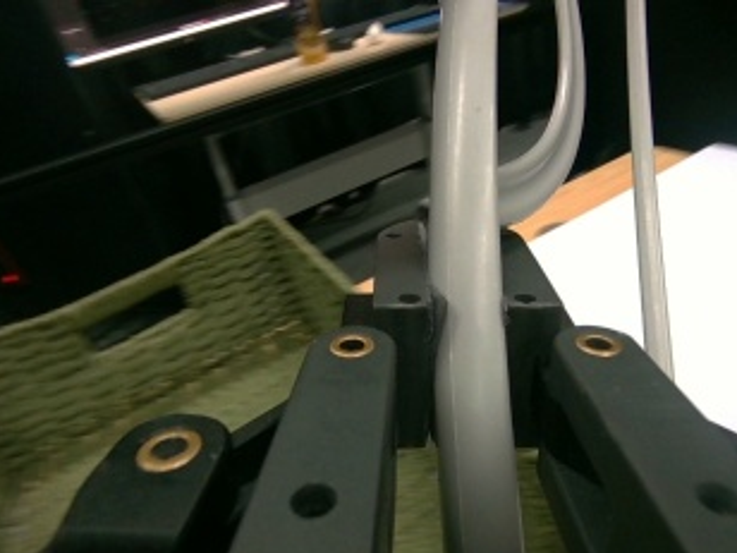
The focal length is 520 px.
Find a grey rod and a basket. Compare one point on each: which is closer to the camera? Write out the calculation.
Grey rod: pixel (484, 539), depth ≈ 7.8 cm
Basket: pixel (25, 396), depth ≈ 38.5 cm
Comparison: 7.8 < 38.5
Closer: grey rod
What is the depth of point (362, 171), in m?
1.886
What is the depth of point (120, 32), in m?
1.312
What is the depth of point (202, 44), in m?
1.414
